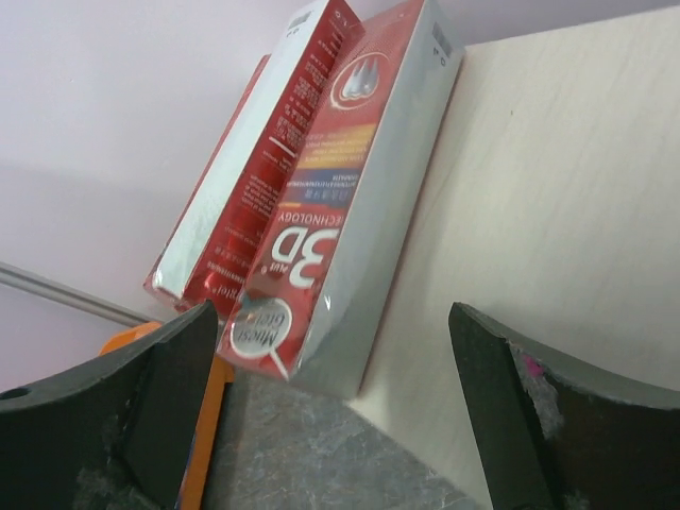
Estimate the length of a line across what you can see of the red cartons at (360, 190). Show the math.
Real size ≈ 6.2 cm
Edges: (293, 169), (413, 208)
Apparent size = √((413 - 293)² + (208 - 169)²) = 126 px
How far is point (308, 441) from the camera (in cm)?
61.5
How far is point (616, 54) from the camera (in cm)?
16.7
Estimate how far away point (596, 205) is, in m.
0.146
